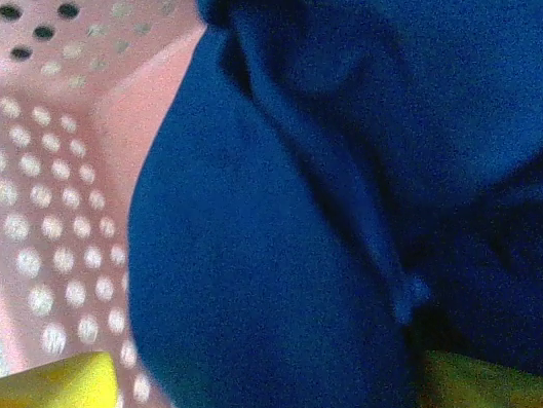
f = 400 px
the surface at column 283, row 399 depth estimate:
3.1 inches
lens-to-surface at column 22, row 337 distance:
4.9 inches
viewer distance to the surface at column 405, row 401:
3.2 inches
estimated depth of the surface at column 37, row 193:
6.3 inches
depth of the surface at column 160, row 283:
3.9 inches
